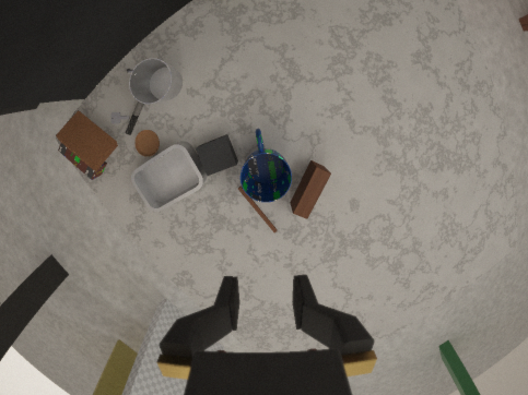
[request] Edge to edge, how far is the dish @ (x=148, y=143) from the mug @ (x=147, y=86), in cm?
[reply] 6.7
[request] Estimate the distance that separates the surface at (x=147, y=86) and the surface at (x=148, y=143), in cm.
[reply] 12.5
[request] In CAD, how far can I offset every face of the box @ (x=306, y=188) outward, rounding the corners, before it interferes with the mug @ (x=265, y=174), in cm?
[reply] 3.7
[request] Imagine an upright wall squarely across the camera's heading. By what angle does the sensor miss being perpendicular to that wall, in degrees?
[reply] 20
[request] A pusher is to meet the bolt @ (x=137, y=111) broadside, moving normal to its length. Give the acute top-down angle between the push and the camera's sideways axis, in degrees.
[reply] 32
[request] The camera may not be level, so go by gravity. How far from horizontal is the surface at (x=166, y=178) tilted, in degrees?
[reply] 0
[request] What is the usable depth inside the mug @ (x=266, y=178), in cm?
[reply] 9.0
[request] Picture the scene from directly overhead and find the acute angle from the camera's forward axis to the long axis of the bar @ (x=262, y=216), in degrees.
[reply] 36
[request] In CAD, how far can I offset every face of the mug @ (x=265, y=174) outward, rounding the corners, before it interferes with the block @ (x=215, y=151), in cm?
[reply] 1.4
